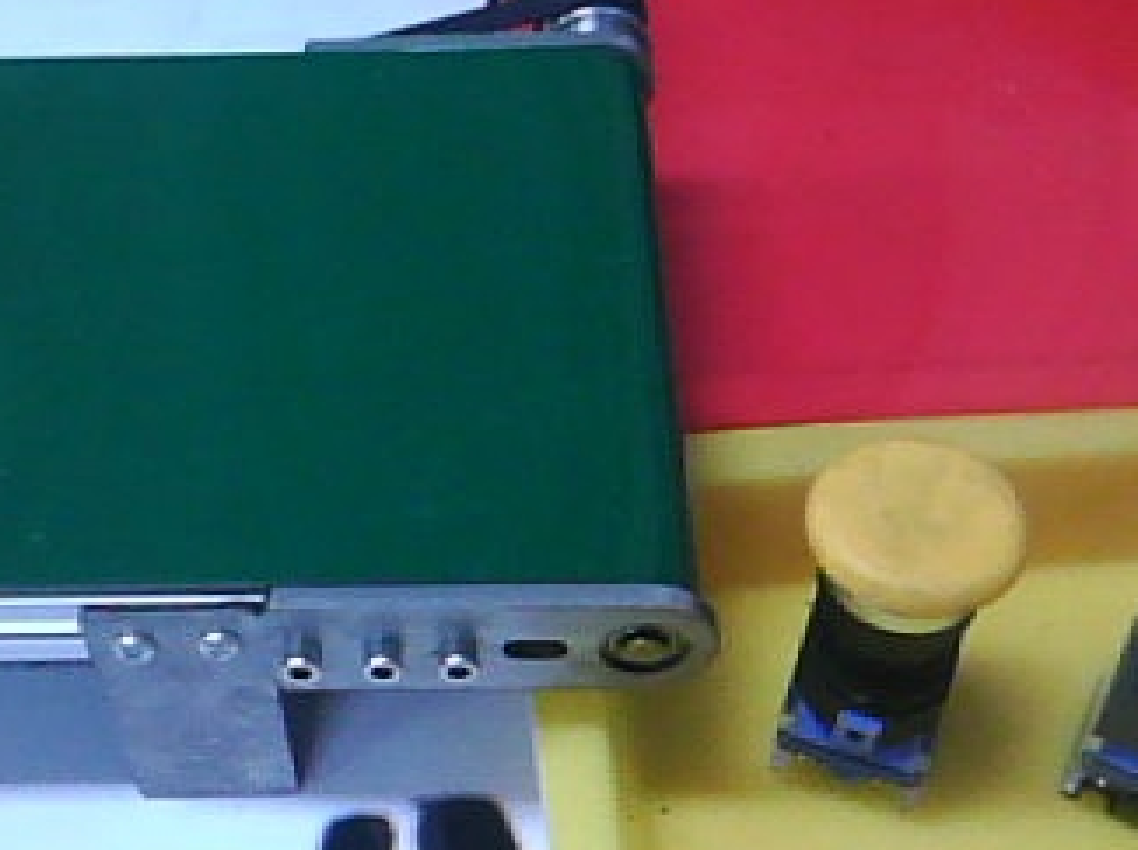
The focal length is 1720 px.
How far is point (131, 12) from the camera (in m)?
0.52
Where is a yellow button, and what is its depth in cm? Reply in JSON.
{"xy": [912, 522], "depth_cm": 30.2}
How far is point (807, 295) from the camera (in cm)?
43.8
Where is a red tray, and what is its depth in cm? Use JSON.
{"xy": [1097, 68], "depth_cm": 48.6}
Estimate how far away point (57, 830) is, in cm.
35.8
